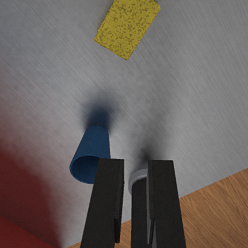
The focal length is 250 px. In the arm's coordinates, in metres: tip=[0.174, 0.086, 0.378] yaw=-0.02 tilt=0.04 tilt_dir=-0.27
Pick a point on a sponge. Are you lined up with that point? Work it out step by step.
Sponge: pixel (127, 24)
Where the gripper would land: (131, 25)
Error right in the image ~ -0.006 m
Error up in the image ~ 0.001 m
Image right, in the arm's axes = (cos(yaw), sin(yaw)) = (cos(-0.02), sin(-0.02)) = (1.000, -0.020)
Image up, in the arm's axes = (-sin(yaw), cos(yaw)) = (0.020, 1.000)
Move = error right * image right + error up * image up = -0.006 * (1.000, -0.020) + 0.001 * (0.020, 1.000) = (-0.006, 0.001) m
Goal = tip + move = (0.174, 0.086) + (-0.006, 0.001) = (0.168, 0.087) m
Distance to move = sqrt((-0.006)**2 + 0.001**2) = 0.006 m
Lined up (within 0.02 m)? 0.006 < 0.02, so yes
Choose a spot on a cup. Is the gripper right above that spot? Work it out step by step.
Cup: pixel (90, 146)
Where the gripper would land: (131, 25)
Error right in the image ~ -0.067 m
Error up in the image ~ -0.186 m
Image right, in the arm's axes = (cos(yaw), sin(yaw)) = (cos(-0.02), sin(-0.02)) = (1.000, -0.020)
Image up, in the arm's axes = (-sin(yaw), cos(yaw)) = (0.020, 1.000)
Move = error right * image right + error up * image up = -0.067 * (1.000, -0.020) + (-0.186) * (0.020, 1.000) = (-0.071, -0.185) m
Goal = tip + move = (0.174, 0.086) + (-0.071, -0.185) = (0.103, -0.099) m
Distance to move = sqrt((-0.071)**2 + (-0.185)**2) = 0.198 m
Lined up (within 0.02 m)? 0.198 >= 0.02, so no
